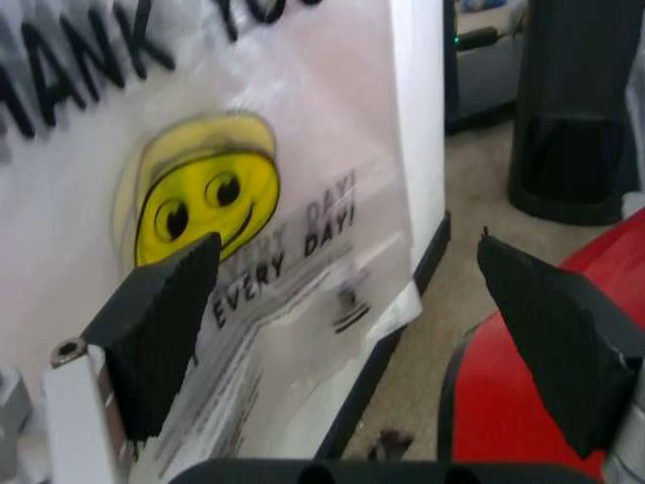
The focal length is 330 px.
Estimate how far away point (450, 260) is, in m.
0.680
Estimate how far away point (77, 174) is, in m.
0.147
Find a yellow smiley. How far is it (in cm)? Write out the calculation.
Pixel: (207, 176)
Endpoints: (136, 193), (279, 183)
Size in pixels = sqrt((279 - 136)**2 + (193 - 183)**2) = 143 px
True size ~ 9.1 cm
Depth = focal length * true size / size in pixels = 330 * 9.1 / 143 = 21.0 cm
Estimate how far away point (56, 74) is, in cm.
13.9
